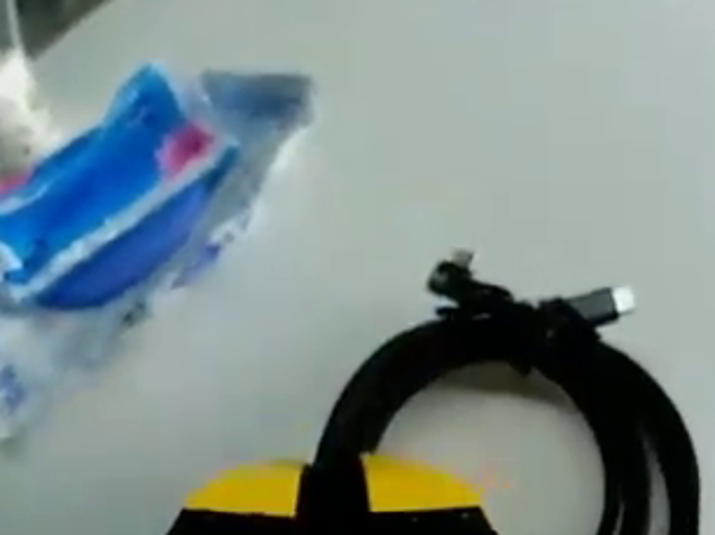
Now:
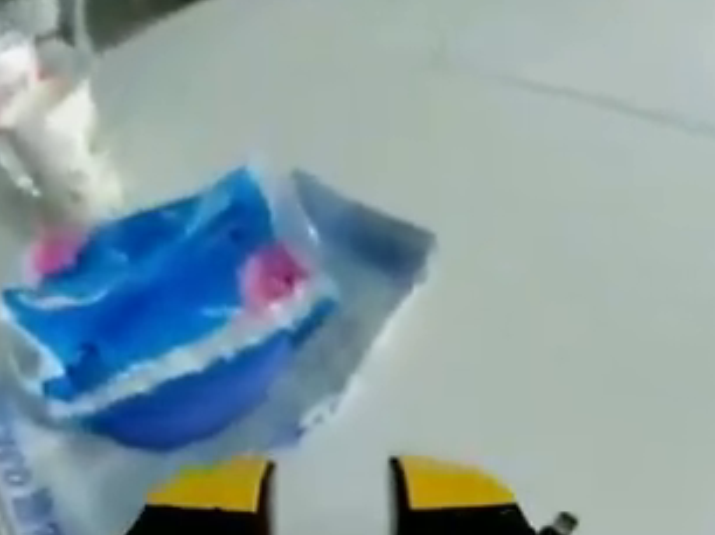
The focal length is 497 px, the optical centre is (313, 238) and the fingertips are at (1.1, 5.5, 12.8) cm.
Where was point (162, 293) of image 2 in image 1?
[94, 180]
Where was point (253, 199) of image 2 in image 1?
[160, 89]
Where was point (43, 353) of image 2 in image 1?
[2, 252]
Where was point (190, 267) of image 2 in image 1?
[114, 153]
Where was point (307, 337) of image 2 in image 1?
[218, 184]
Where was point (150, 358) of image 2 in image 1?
[89, 232]
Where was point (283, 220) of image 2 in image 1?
[189, 104]
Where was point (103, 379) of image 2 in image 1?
[52, 258]
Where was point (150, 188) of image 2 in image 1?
[86, 125]
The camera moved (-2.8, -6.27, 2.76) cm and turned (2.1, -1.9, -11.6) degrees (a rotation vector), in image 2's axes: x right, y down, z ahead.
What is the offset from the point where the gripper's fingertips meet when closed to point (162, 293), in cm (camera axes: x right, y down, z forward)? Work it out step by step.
Same point in image 1: (94, 180)
Lens distortion: too large to triangulate
Estimated depth ≈ 19.5 cm
Right of the camera ≈ -6.1 cm
Down from the camera ≈ 2.2 cm
Offset = (right, down, depth) - fingertips = (-6.1, 2.2, 19.5) - (1.1, 5.5, 12.8) = (-7.2, -3.3, 6.7) cm
Between the fingers? no
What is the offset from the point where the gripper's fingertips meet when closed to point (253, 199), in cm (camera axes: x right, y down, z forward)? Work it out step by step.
Same point in image 1: (160, 89)
Lens distortion: too large to triangulate
Estimated depth ≈ 20.2 cm
Right of the camera = (x - centre x) × depth / focal length = (253 - 313) × 20.2 / 497 = -2.4 cm
Down from the camera = (y - centre y) × depth / focal length = (199 - 238) × 20.2 / 497 = -1.6 cm
Offset = (right, down, depth) - fingertips = (-2.4, -1.6, 20.2) - (1.1, 5.5, 12.8) = (-3.5, -7.1, 7.4) cm
Between the fingers? no
